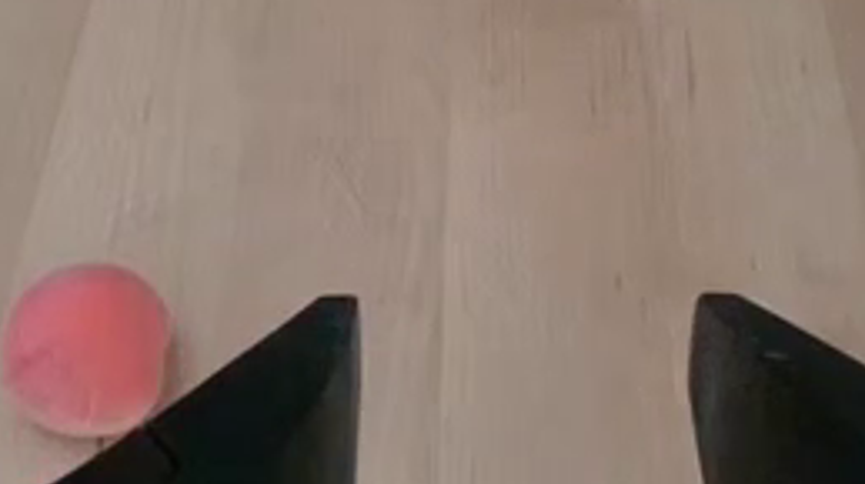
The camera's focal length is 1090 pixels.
What's the actual width across the small pink ball at (85, 338), in centimeters?
3

Tell me the distance from the viewpoint to the small pink ball at (85, 338). Report lengths in centimeters.
20

